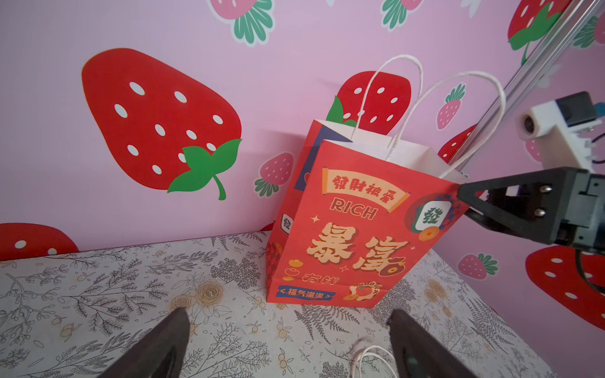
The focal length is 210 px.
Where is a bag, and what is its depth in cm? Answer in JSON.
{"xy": [370, 206], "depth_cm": 23.9}
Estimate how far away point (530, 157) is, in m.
0.490
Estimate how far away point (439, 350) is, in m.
0.072
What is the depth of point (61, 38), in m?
0.187
